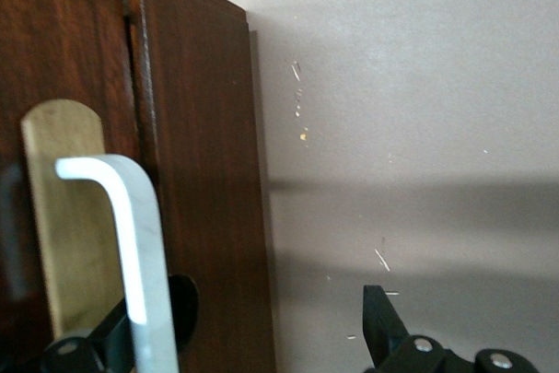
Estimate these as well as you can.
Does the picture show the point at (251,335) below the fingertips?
Yes.
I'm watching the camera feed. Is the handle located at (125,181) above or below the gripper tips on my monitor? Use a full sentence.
The handle located at (125,181) appears above the gripper tips in the photo.
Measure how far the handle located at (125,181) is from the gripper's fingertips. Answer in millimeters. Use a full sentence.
Measured from the fingertips, the handle located at (125,181) is 83 millimeters away.
